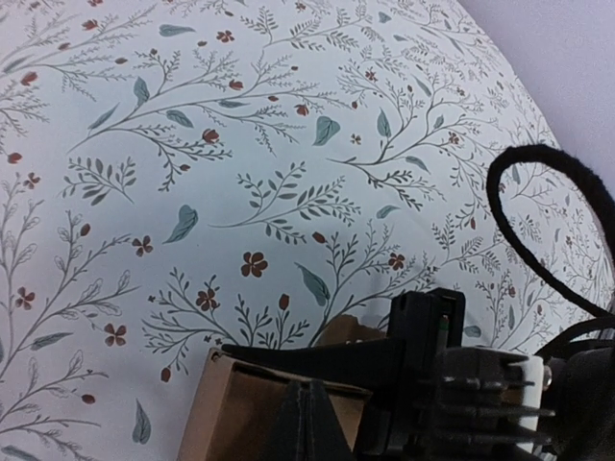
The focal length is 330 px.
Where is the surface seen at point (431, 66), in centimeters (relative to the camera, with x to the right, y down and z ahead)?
(15.4, -19.2, 34.4)

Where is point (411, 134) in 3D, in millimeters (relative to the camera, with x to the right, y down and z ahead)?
(99, -84, 284)

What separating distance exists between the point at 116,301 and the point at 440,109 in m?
0.340

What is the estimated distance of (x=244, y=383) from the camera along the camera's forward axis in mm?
97

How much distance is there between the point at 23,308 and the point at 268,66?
0.254 m

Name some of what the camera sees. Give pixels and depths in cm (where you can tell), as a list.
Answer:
- cardboard (232, 415): 9.5 cm
- black cable (520, 246)

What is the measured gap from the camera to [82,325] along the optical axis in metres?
0.150

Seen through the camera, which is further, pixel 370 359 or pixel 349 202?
pixel 349 202

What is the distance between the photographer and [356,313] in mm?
209

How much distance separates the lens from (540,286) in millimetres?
291

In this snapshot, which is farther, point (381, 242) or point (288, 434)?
point (381, 242)

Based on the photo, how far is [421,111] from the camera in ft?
0.991

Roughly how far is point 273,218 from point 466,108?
281 millimetres

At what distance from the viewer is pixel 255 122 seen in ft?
0.757

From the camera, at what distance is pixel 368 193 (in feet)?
0.801

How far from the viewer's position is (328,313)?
0.666 ft

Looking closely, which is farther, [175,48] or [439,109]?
[439,109]

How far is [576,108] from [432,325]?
22.49 inches
